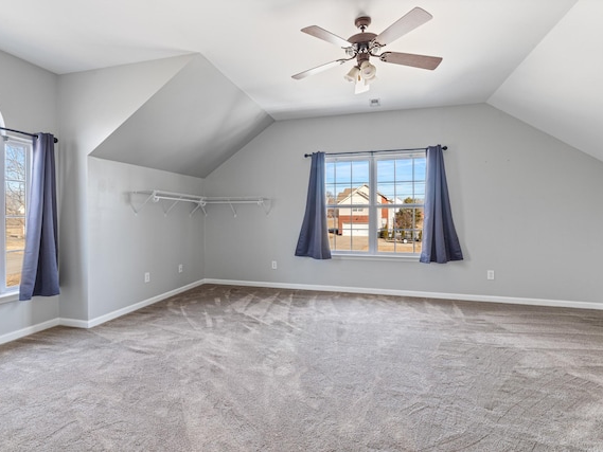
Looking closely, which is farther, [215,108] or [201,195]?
[201,195]

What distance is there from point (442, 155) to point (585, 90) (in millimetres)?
1659

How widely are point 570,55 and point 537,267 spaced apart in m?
2.67

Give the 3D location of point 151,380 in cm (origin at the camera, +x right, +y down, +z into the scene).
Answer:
(-110, 112, 240)

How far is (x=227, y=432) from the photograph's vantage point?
1.86 m

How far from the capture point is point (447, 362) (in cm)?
279

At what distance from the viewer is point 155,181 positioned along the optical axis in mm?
4470

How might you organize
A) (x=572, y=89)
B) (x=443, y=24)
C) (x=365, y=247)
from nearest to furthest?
(x=443, y=24) < (x=572, y=89) < (x=365, y=247)

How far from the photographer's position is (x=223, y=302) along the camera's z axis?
14.8 ft

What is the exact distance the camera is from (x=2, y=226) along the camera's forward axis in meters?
3.10

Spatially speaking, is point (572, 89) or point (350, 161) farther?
point (350, 161)

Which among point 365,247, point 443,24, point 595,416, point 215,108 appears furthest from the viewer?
point 365,247

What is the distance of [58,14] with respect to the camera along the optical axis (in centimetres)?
246

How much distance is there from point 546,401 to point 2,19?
188 inches

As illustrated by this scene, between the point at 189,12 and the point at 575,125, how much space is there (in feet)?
13.6

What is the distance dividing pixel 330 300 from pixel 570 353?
2.56 meters

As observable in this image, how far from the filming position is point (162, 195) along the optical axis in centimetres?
454

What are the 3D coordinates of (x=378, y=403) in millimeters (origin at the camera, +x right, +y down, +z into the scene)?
(495, 1145, 2176)

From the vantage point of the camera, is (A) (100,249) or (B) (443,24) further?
(A) (100,249)

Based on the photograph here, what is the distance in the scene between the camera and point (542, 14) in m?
2.55

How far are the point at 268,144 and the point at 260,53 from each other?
2.25 meters

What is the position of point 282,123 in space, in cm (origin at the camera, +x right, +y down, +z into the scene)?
(-31, -163, 532)

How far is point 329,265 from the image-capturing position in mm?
5181
